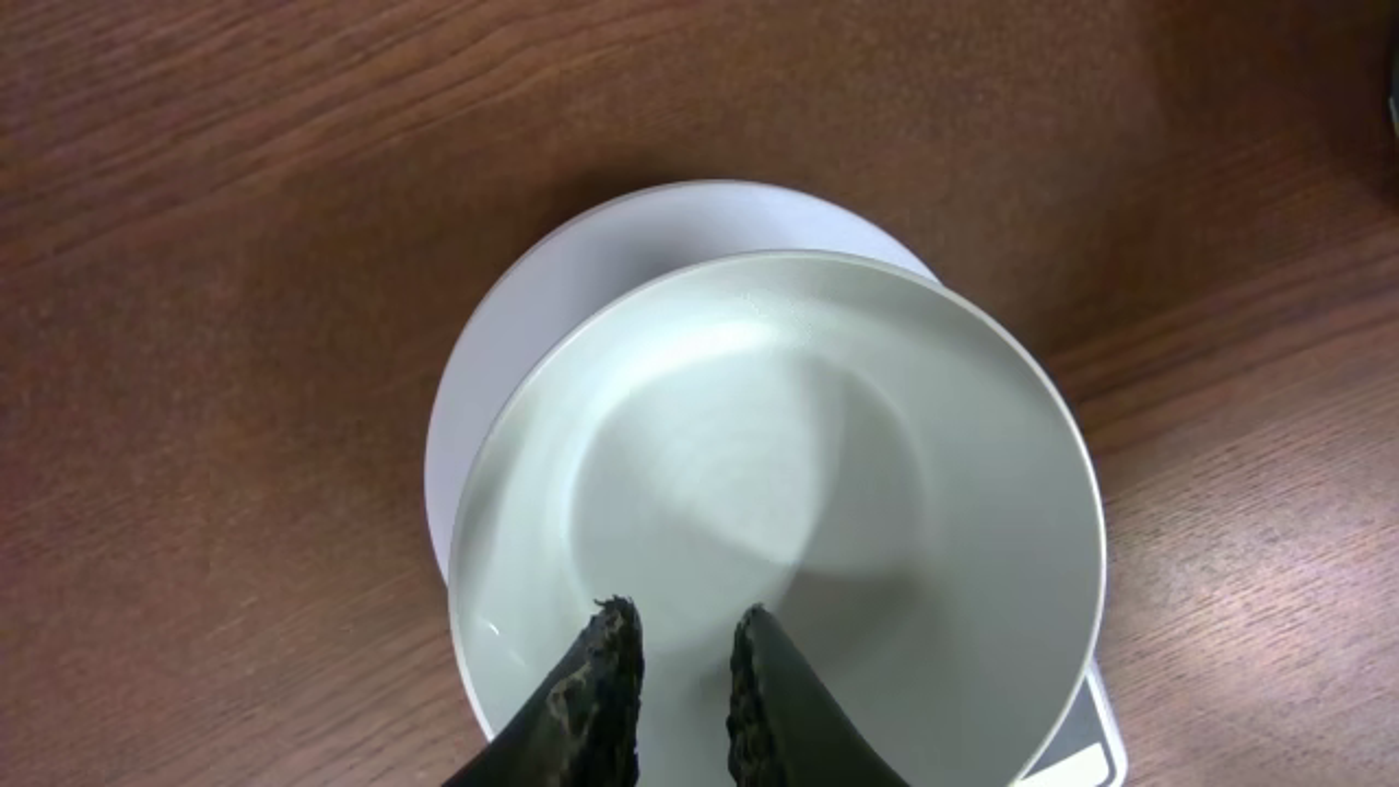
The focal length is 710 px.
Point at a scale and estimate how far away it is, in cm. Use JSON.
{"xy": [678, 226], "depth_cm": 16.7}
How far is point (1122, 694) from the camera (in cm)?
22.9
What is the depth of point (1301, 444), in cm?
22.7
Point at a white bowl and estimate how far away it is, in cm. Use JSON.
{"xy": [790, 440], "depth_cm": 17.2}
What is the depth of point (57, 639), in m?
0.20
